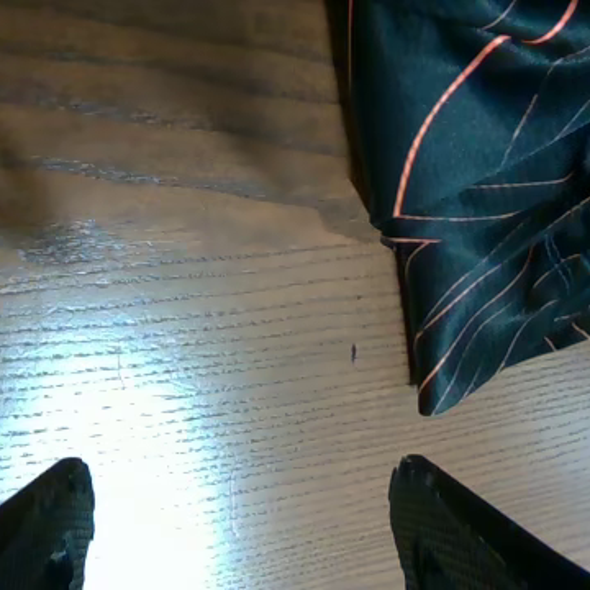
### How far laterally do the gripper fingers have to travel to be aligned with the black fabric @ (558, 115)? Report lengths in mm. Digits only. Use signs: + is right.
92

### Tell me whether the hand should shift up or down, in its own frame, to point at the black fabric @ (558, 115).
up

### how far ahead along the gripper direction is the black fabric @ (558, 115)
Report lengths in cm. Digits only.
9.0

